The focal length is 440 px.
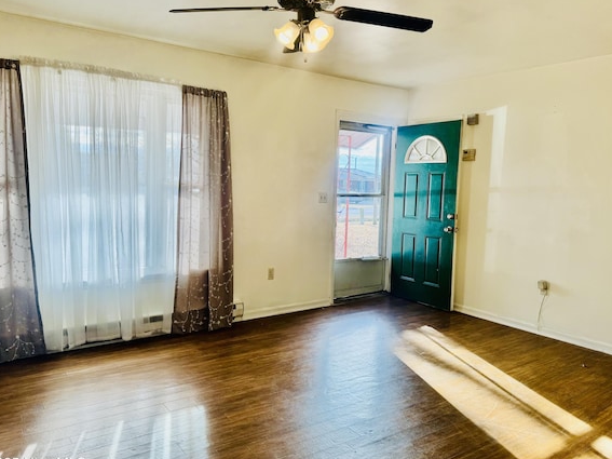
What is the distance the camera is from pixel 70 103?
3.31 m

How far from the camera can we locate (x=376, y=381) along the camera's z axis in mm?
3036

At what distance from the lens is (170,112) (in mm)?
3717

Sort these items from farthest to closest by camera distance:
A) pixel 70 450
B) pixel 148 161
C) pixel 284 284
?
pixel 284 284, pixel 148 161, pixel 70 450

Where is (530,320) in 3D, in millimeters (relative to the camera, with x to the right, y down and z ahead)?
(2166, 873, 4143)

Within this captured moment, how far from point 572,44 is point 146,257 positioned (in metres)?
3.83

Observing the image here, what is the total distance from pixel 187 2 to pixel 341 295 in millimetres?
3431

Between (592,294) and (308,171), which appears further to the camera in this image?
(308,171)

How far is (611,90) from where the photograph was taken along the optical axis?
11.6 feet

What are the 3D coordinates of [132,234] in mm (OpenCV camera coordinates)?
(-1416, 43, 3617)

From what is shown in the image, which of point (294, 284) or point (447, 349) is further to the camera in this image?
point (294, 284)

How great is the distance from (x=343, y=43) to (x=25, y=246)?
2850 mm

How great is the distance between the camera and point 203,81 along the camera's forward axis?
3.90 m

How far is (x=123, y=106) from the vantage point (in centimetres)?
351

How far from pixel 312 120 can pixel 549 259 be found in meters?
2.68

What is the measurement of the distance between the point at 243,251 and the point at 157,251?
83 cm

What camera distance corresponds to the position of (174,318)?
3.90 meters

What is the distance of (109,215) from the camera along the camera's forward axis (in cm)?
350

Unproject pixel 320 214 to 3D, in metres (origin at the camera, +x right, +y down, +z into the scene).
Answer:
(0.16, -0.16, 4.73)

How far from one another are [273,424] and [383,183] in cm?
352

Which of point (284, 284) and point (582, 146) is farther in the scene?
point (284, 284)

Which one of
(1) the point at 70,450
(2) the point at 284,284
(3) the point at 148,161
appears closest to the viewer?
(1) the point at 70,450

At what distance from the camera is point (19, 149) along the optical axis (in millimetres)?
3136
